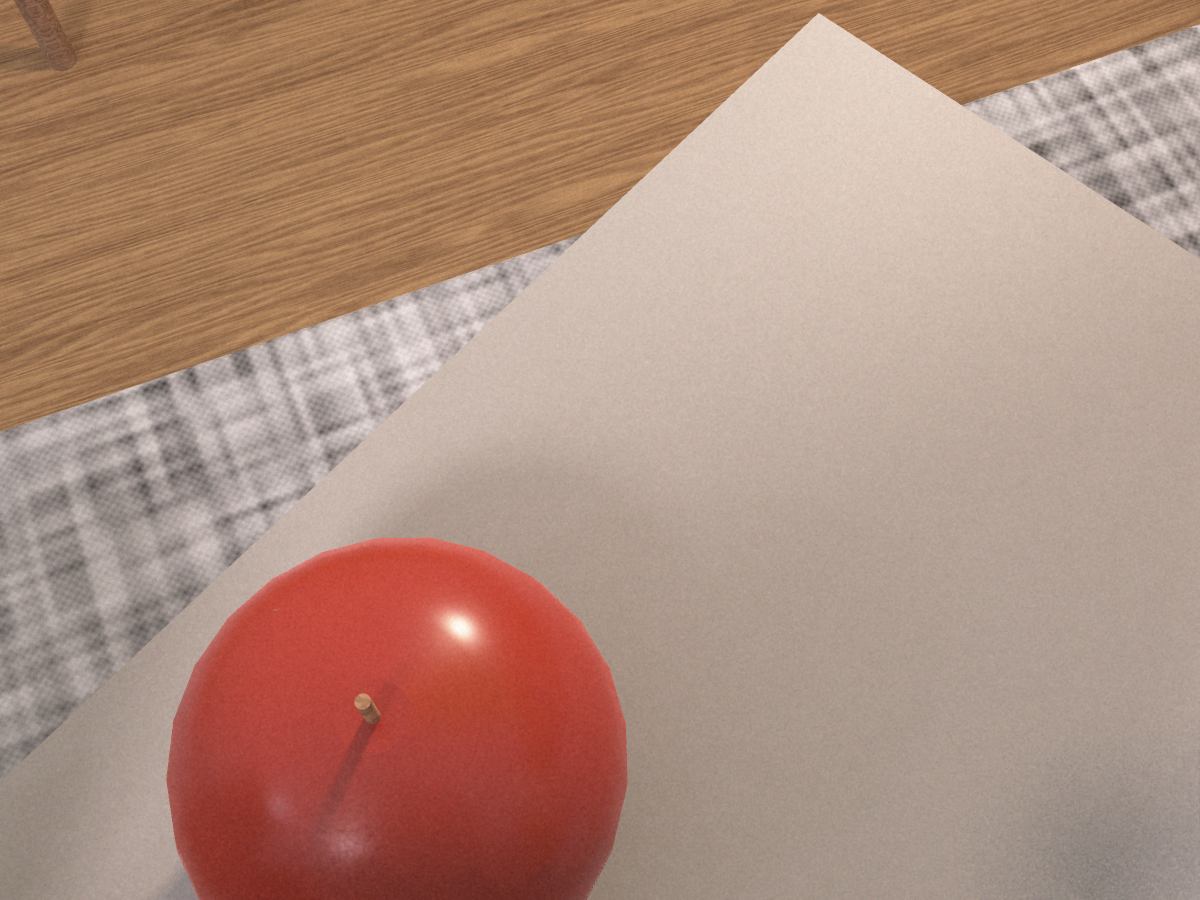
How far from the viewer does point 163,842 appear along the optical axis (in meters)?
0.267

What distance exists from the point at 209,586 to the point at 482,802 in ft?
0.386

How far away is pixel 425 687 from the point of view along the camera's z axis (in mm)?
204

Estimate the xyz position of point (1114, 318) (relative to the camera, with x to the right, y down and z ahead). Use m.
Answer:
(0.132, -0.034, 0.323)

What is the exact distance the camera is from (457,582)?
219 mm

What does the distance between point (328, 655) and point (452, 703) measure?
2.2 centimetres

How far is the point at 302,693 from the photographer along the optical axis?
204mm

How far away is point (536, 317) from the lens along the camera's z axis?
12.64 inches

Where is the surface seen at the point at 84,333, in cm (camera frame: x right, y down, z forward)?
(-46.2, -10.4, 113.1)

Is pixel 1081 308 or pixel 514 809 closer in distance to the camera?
pixel 514 809

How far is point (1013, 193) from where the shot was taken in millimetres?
339

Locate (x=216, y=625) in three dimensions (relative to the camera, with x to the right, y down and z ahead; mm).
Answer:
(-87, 40, 287)

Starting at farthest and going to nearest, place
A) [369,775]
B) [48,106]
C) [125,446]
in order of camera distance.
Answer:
[48,106], [125,446], [369,775]

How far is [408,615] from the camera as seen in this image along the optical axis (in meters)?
0.211

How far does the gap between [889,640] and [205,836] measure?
0.508 feet

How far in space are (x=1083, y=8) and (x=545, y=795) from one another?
1.316 m

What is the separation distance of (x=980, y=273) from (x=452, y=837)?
20.8cm

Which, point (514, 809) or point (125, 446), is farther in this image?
point (125, 446)

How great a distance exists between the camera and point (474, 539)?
0.296m

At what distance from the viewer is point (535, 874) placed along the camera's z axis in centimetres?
20.6

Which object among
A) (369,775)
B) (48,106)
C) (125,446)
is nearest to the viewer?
(369,775)

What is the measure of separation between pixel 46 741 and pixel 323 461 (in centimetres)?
8.6
